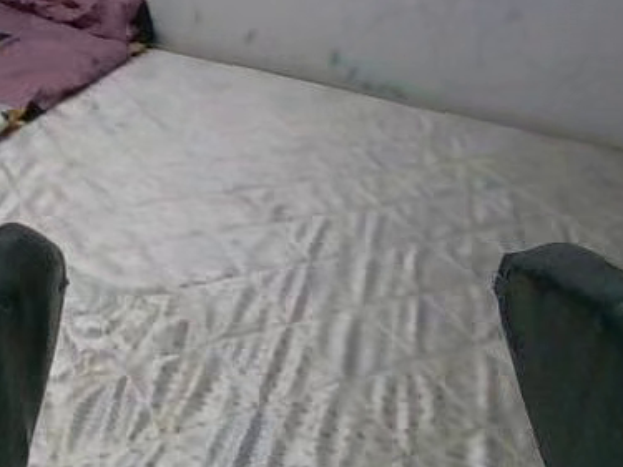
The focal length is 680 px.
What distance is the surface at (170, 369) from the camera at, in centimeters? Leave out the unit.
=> 63.7
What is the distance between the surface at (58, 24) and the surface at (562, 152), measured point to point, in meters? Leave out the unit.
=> 0.997
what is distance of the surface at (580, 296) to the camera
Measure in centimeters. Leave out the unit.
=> 8.6
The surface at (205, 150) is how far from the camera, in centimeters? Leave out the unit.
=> 104.6
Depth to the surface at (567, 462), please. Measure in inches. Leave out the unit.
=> 3.5
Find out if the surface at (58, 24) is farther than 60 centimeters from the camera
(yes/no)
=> Yes.
